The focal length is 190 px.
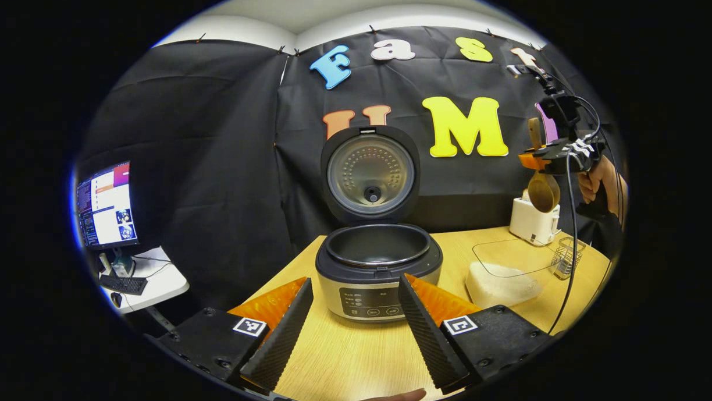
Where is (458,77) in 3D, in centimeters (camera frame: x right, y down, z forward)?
(43.5, -60.1, 52.5)

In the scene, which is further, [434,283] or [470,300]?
[470,300]

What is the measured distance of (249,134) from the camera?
705 millimetres

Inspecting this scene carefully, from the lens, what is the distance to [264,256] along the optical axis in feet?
2.588

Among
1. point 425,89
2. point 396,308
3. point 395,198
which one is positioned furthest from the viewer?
point 425,89

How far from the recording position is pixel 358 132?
356 mm

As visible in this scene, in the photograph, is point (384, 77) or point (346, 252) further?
point (384, 77)

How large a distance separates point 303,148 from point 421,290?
2.724 ft

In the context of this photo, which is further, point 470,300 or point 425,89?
point 425,89

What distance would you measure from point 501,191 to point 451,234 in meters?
0.294

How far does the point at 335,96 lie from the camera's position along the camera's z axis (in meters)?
0.769

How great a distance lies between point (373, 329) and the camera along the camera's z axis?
0.252m

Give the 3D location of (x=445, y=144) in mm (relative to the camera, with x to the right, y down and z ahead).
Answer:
(343, -244, 618)

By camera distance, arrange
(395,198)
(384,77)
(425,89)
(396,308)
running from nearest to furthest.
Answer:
1. (396,308)
2. (395,198)
3. (425,89)
4. (384,77)

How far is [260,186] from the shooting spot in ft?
2.557

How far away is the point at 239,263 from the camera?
26.95 inches

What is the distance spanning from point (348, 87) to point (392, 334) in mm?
1021

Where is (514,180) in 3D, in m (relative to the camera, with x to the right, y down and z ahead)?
(0.638, -0.096, 0.535)

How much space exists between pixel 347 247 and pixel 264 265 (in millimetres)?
650

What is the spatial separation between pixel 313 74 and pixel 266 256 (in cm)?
113.1

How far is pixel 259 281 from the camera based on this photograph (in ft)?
2.477

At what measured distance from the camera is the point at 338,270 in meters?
0.258

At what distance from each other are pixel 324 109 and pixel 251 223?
27.65 inches
